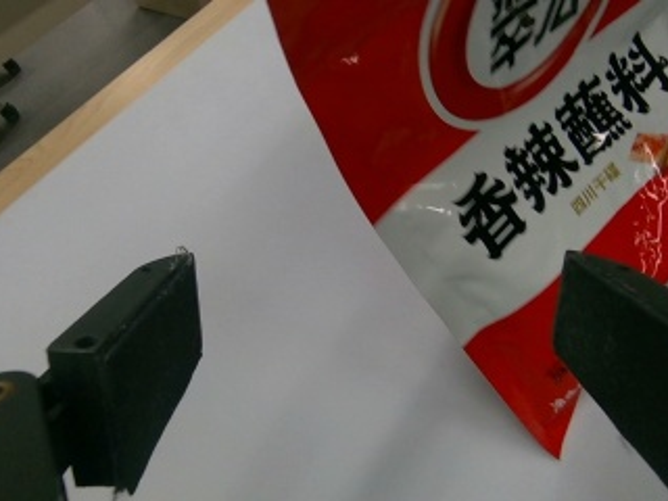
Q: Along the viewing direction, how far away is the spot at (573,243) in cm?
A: Close to 16.7 cm.
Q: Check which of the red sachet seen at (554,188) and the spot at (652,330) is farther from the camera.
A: The red sachet seen at (554,188), by depth.
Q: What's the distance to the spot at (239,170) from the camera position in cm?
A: 31.0 cm from the camera.
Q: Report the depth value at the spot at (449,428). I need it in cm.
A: The camera is 19.5 cm from the spot at (449,428).
